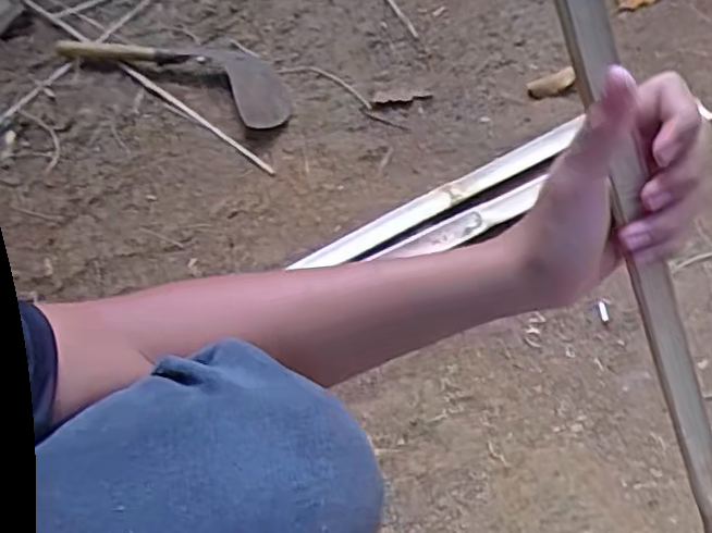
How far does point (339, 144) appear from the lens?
1.031 m

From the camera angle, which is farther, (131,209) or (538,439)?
(131,209)

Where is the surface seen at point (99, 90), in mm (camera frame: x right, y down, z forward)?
(-395, -271, 1102)

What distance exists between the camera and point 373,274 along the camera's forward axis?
0.411 metres

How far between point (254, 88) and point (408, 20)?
1.005 feet

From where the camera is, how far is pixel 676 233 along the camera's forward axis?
37.6 centimetres

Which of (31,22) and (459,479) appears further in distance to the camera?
(31,22)

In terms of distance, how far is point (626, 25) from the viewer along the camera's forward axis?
1143mm

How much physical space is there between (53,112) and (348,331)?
2.744 feet

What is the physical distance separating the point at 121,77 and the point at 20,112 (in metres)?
0.156

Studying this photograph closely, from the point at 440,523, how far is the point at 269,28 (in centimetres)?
80.5

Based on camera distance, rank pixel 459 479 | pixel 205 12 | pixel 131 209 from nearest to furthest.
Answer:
1. pixel 459 479
2. pixel 131 209
3. pixel 205 12

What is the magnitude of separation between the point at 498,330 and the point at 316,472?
2.027ft

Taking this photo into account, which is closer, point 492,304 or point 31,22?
point 492,304

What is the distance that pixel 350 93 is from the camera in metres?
1.078

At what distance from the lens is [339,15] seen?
1.151 m

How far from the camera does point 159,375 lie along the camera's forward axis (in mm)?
346

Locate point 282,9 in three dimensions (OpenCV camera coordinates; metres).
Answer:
(-0.122, -0.428, 1.191)

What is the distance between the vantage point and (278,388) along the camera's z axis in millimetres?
316

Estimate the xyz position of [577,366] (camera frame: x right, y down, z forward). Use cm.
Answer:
(26.4, 11.9, 85.4)

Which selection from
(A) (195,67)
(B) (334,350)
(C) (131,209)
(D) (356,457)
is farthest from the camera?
(A) (195,67)

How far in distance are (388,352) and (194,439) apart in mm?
180

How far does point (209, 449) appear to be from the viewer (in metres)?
0.280
